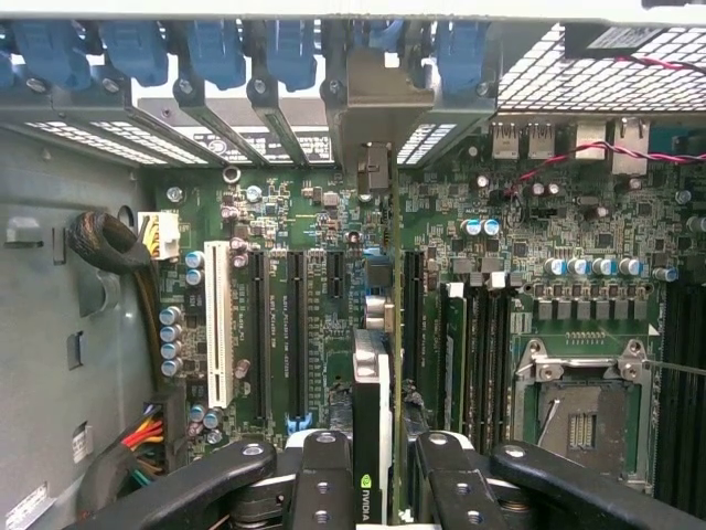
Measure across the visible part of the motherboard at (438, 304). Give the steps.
Real size ≈ 27.4 cm
Opposite edges: (161, 284), (663, 322)
Apparent size = sqrt((663 - 161)^2 + (322 - 284)^2) = 503 px
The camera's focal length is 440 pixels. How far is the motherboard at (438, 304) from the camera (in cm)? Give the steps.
Distance = focal length * real size / apparent size = 440 * 27.4 / 503 = 24.0 cm
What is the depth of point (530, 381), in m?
0.236
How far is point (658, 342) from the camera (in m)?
0.237
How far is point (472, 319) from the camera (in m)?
0.232
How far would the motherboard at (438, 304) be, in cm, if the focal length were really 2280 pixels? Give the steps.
Distance = focal length * real size / apparent size = 2280 * 27.4 / 503 = 124.2 cm
